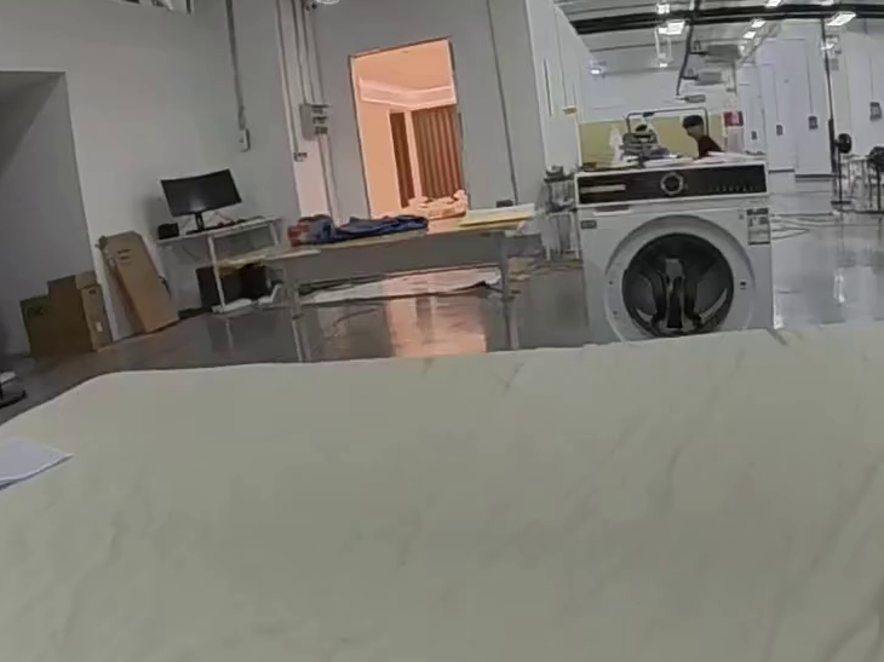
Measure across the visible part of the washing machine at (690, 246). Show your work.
True span ~ 58.0 cm
Endpoints: (582, 256), (769, 240)
Span in the image = sqrt((769 - 582)**2 + (256 - 240)**2) = 188 px
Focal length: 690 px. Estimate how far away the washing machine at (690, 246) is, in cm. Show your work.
Distance = focal length * true span / span in the image = 690 * 58.0 / 188 = 212.9 cm
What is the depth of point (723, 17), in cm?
687.1
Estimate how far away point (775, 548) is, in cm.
51.5
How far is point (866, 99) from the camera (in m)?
6.915
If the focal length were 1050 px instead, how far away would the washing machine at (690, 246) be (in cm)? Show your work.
Distance = focal length * true span / span in the image = 1050 * 58.0 / 188 = 323.9 cm
